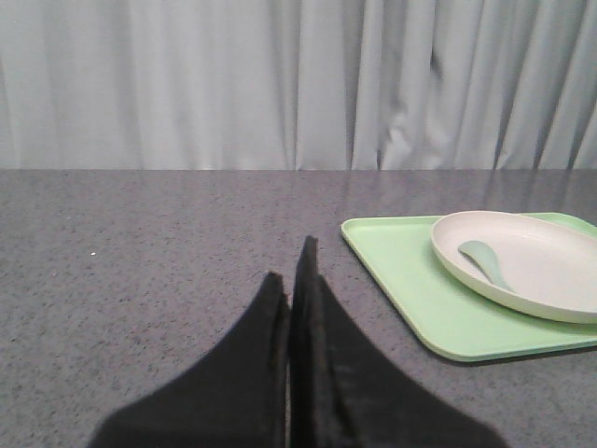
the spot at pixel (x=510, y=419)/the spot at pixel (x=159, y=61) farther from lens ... spot at pixel (x=159, y=61)
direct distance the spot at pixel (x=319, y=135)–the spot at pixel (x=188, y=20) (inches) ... 11.2
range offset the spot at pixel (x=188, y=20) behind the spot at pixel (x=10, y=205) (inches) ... 4.0
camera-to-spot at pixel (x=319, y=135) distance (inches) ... 32.2
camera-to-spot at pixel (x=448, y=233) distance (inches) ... 22.7
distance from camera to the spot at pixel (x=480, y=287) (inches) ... 18.0
